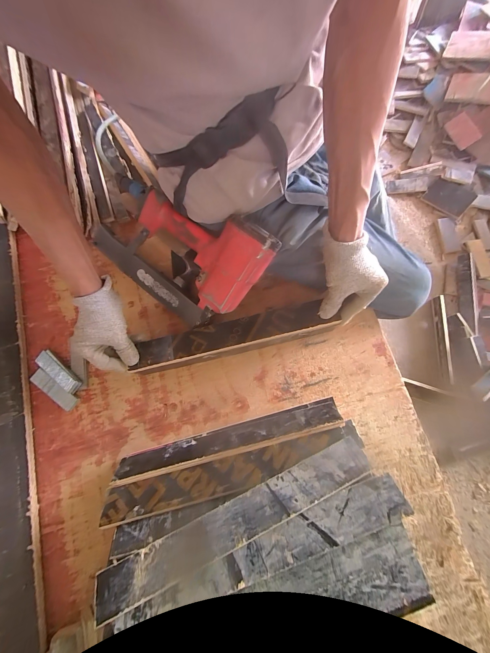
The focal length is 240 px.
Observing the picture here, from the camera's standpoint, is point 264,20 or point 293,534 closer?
point 264,20

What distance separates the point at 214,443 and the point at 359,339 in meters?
0.326

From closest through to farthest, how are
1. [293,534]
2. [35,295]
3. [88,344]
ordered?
[293,534], [88,344], [35,295]

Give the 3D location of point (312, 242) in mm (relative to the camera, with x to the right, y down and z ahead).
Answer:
(115, -144, 421)

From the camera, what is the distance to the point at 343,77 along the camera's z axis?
0.898 ft

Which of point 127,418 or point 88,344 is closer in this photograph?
point 88,344

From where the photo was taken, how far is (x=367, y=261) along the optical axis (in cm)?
34.8

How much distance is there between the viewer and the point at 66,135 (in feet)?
1.861

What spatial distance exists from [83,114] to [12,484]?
2.596 feet

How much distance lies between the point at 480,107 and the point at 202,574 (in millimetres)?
2152

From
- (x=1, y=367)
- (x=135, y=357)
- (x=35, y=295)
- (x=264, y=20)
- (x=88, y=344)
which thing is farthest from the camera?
(x=35, y=295)

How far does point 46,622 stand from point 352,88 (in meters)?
0.832

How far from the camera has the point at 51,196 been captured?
0.319 m

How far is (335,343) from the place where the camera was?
0.473m

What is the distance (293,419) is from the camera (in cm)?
40.9

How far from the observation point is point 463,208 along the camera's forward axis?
4.046 feet

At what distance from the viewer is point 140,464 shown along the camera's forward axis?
389mm

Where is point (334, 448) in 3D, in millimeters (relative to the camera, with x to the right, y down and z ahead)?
(126, 172, 345)

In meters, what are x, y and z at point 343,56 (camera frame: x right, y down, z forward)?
(0.108, -0.294, 0.267)

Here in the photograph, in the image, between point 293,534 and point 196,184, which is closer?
point 293,534

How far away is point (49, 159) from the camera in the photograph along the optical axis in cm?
32.2

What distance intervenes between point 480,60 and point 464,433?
6.219 ft

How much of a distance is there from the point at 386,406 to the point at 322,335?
0.556 ft
